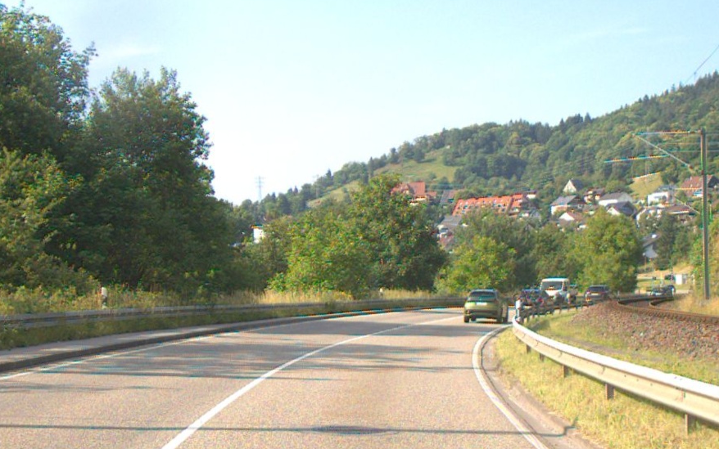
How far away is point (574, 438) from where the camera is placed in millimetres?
14549

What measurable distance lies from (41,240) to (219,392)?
23.6m

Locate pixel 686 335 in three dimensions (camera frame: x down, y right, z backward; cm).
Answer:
(220, 675, -2732)

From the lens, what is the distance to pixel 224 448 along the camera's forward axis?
1277cm

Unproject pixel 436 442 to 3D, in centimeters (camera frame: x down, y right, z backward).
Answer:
(218, 81, -1379)

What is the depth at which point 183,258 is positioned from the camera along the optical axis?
164ft

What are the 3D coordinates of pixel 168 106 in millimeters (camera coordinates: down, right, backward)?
(-4251, -7268, -50410)

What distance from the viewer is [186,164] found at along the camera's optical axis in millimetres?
49400

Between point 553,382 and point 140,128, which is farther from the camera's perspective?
point 140,128

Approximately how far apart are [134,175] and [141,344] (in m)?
12.7

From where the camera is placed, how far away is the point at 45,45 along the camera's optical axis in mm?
47490

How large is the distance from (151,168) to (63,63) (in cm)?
482

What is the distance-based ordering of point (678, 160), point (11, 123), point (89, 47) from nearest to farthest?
point (11, 123)
point (89, 47)
point (678, 160)

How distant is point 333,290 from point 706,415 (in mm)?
62362

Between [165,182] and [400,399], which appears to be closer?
[400,399]

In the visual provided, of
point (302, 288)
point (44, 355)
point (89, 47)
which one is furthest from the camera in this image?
point (302, 288)

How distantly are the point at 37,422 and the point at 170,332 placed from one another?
76.1ft

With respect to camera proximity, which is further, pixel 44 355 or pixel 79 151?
pixel 79 151

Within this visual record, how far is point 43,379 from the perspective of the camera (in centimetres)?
2065

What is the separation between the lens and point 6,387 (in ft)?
63.0

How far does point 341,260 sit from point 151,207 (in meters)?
31.7

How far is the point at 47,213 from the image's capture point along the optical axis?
37.8m

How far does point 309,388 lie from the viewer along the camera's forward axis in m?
20.5
